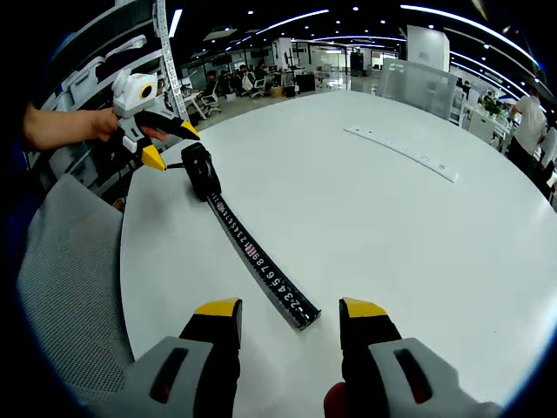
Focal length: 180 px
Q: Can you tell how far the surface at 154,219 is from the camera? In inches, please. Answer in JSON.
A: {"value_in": 11.1}
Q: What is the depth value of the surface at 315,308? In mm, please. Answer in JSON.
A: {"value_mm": 143}
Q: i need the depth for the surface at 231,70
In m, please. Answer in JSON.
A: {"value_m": 4.443}
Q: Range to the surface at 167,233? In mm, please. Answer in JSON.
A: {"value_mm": 253}
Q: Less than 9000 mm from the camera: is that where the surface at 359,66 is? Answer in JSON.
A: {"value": true}
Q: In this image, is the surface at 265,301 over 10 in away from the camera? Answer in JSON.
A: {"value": false}
